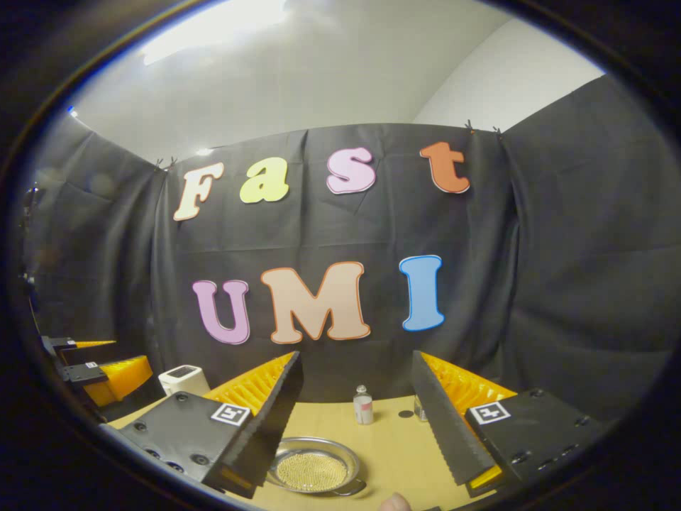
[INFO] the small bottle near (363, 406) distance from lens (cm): 57
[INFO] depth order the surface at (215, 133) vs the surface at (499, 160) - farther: surface at (215, 133)
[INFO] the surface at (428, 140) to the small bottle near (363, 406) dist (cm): 129
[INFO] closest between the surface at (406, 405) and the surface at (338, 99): surface at (406, 405)
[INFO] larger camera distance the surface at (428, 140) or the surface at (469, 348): surface at (428, 140)
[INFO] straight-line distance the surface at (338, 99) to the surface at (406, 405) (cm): 285
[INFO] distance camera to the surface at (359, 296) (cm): 81
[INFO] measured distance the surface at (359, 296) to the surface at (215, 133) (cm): 280
